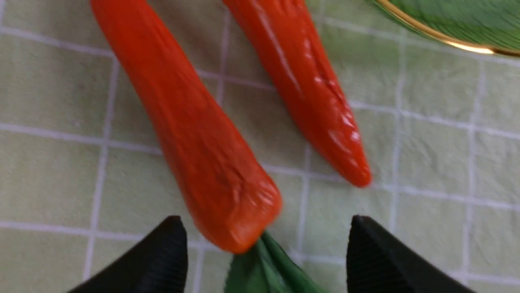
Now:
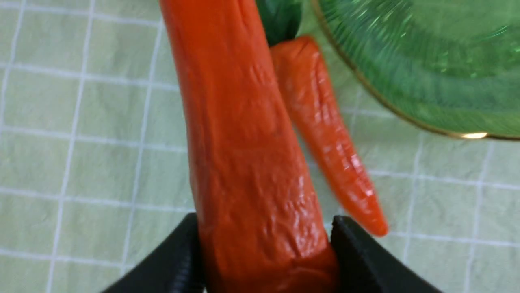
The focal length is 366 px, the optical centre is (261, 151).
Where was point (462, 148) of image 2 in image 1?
[451, 79]
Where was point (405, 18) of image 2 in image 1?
out of view
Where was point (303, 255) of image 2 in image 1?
moved
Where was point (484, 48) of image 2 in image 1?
out of view
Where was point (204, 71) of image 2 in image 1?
moved
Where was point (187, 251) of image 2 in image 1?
on the gripper
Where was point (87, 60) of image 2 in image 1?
out of view
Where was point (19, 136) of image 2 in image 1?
out of view
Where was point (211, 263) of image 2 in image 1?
on the gripper
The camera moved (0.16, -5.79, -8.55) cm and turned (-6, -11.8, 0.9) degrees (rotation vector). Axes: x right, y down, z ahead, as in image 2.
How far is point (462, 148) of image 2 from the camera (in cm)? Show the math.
Match in image 1: (451, 79)
Lens distortion: small
Corrected for the turn = (451, 79) rotated by (6, 11.8, -0.9) degrees = (566, 20)
Shift in y = 20 − 148 = -128 px
Pixels from centre = 20 − 151 = -131 px
Depth = (focal length × move down − pixels from centre × move ahead) ÷ shift = (366 × (-5.79) − (-131) × (-8.55)) ÷ (-128) = (-2119.14 − 1120.05) ÷ (-128) = -3239.19 ÷ (-128) = 25.3 cm
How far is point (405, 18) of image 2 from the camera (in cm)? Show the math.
Match in image 1: out of view, so can't triangulate
Depth by eye ≈ 25.2 cm
